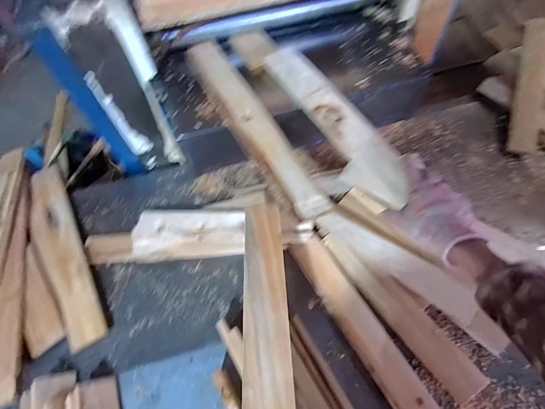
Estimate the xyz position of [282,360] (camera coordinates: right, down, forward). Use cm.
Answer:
(1.4, 21.8, 43.4)

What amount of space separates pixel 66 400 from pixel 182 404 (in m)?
0.20

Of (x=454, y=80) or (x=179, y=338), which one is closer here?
(x=179, y=338)

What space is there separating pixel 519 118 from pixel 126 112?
1.04 metres

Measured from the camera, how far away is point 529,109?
87.5cm

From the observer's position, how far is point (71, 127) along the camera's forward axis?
1.19 meters

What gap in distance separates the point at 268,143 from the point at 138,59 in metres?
0.31

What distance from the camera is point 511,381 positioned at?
0.57 metres

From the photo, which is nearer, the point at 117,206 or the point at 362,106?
the point at 362,106

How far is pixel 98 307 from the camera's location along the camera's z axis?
657 millimetres

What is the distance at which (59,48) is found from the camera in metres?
0.55

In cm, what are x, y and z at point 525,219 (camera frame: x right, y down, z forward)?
(60.7, 3.6, 74.6)

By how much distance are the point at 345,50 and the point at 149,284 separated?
2.237 ft

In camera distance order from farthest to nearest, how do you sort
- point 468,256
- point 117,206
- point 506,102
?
point 506,102, point 117,206, point 468,256

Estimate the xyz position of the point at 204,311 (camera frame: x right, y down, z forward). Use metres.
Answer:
(-0.148, 0.232, 0.675)

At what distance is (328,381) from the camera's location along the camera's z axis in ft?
1.75

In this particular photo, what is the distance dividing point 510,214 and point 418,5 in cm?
53.5

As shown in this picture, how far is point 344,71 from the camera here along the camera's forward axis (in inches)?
25.68

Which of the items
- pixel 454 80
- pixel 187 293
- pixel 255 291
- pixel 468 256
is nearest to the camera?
pixel 468 256

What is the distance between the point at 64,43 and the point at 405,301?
30.75 inches

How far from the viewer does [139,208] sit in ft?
2.62

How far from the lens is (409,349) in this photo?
60.0 cm

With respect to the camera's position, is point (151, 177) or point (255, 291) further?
point (151, 177)
